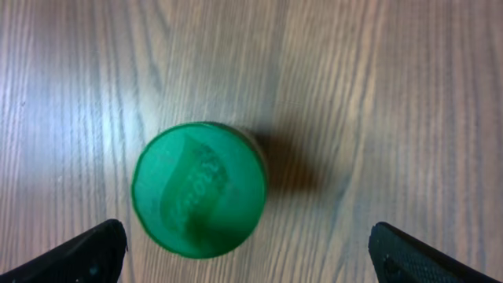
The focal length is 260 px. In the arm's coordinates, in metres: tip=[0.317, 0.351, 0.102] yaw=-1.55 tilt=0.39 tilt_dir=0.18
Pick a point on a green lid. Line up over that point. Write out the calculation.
Green lid: at (200, 185)
Going straight down, the gripper lands at: (251, 216)
Offset right in the picture ≈ -0.023 m
Offset up in the picture ≈ 0.013 m
Picture right, in the arm's axes = (cos(yaw), sin(yaw)) = (cos(-1.55), sin(-1.55)) = (0.021, -1.000)
Picture up, in the arm's axes = (-sin(yaw), cos(yaw)) = (1.000, 0.021)
Move = offset right * picture right + offset up * picture up = -0.023 * (0.021, -1.000) + 0.013 * (1.000, 0.021) = (0.013, 0.023) m
Goal = tip + move = (0.317, 0.351) + (0.013, 0.023) = (0.330, 0.374) m
Distance to move = sqrt(0.013^2 + 0.023^2) = 0.026 m
Already lined up (within 0.02 m)? 0.026 >= 0.02, so no
